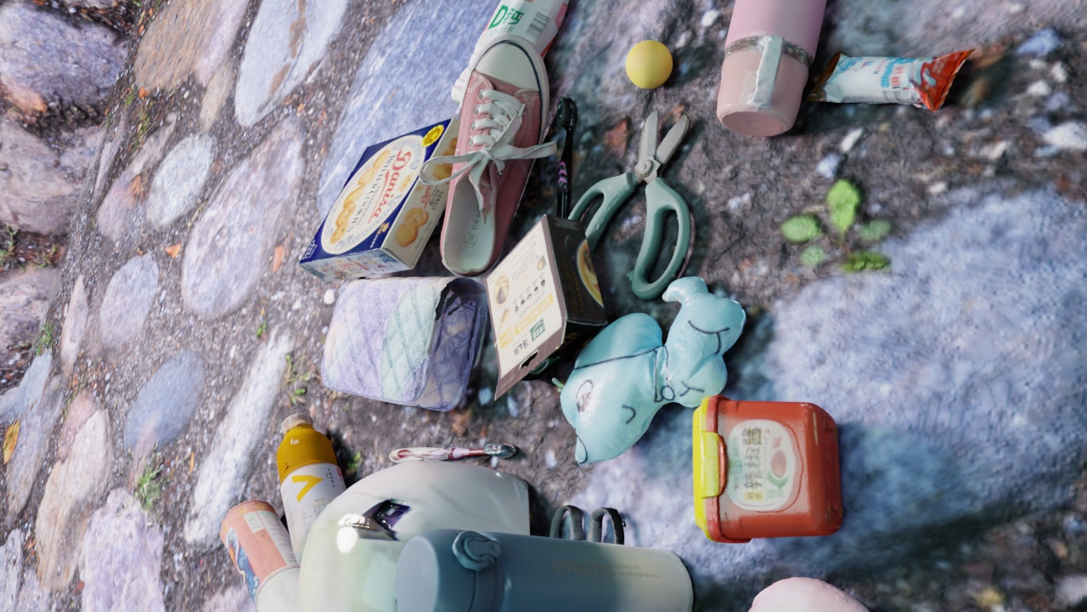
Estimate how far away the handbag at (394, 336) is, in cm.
81.1
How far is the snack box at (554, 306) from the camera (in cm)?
67.3
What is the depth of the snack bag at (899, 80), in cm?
52.7
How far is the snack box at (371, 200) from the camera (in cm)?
87.8
